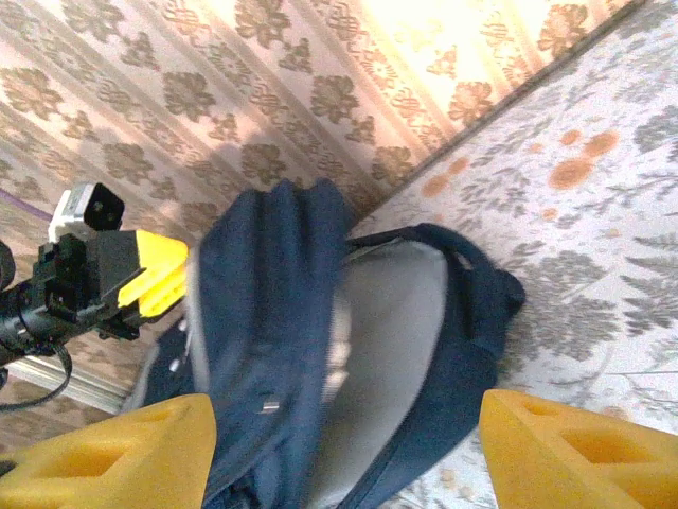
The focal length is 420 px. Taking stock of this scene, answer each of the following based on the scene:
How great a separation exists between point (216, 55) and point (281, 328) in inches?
15.99

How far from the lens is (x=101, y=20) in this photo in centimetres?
48.8

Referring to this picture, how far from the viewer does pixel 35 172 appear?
59.7 centimetres

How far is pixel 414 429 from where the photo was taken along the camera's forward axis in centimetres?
29.9

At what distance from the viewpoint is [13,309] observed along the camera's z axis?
12.05 inches

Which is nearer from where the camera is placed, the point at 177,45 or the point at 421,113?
the point at 177,45

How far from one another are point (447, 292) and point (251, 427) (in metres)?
0.185

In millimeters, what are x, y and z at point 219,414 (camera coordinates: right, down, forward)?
(-81, 106, 273)

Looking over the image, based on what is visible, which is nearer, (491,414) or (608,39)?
(491,414)

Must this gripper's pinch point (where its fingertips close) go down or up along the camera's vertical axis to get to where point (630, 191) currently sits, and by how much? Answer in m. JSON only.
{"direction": "up", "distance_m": 0.092}

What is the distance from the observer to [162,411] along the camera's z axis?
82 millimetres

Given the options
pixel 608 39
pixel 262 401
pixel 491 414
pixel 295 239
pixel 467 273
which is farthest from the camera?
pixel 608 39

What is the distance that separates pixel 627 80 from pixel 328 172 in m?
0.387

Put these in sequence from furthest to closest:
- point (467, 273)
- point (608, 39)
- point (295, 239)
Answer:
1. point (608, 39)
2. point (467, 273)
3. point (295, 239)

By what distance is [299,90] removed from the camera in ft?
1.833

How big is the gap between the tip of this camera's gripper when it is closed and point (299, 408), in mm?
190

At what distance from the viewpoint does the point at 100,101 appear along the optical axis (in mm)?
545

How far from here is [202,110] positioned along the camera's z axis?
56.4 cm

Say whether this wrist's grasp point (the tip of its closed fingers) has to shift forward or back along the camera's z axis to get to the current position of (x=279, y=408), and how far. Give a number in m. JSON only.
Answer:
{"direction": "forward", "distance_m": 0.179}

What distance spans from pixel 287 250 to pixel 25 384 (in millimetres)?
805

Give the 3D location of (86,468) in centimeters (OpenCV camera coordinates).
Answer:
(-4.5, 3.7, 7.1)

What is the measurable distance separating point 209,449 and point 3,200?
72.4cm

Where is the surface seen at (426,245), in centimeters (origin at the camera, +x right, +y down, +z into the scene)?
(8.0, -0.8, 39.2)

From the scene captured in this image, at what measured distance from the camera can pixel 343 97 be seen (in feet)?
1.865

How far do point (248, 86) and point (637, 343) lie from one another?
0.511 meters

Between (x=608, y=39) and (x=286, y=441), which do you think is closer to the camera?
(x=286, y=441)

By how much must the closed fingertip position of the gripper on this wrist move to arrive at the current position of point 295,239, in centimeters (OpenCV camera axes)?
(-3.6, -4.7, 21.1)
